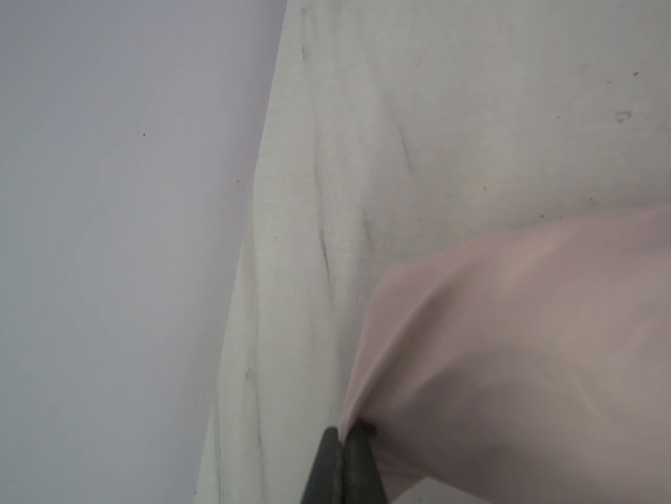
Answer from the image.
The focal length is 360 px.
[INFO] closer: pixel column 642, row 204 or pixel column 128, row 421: Pixel column 642, row 204.
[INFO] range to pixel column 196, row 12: 29.7 cm.
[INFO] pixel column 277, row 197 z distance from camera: 27.0 cm.
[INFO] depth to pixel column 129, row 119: 27.4 cm.
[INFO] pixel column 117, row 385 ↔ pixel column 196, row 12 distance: 28.4 cm.
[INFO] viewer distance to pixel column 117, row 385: 28.1 cm.
